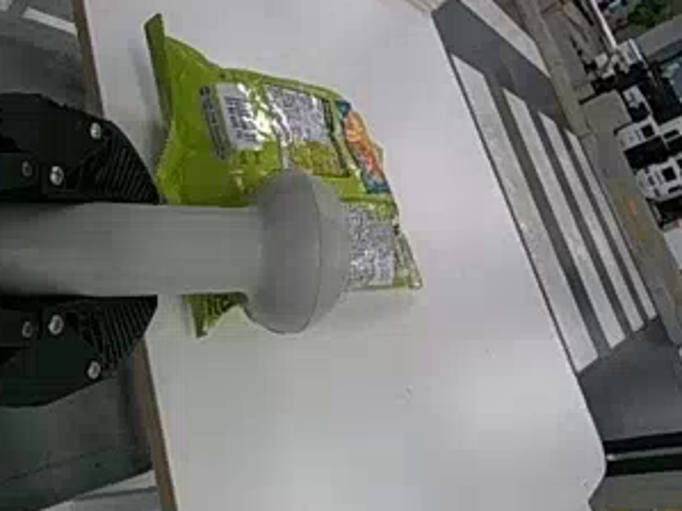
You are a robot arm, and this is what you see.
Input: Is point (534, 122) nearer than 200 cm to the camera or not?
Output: Nope
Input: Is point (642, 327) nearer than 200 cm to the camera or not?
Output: Nope
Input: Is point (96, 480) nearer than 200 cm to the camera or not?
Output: Yep
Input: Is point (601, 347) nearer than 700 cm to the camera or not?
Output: Yep
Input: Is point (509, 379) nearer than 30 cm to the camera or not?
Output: Nope
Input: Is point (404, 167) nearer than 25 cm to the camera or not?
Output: Nope
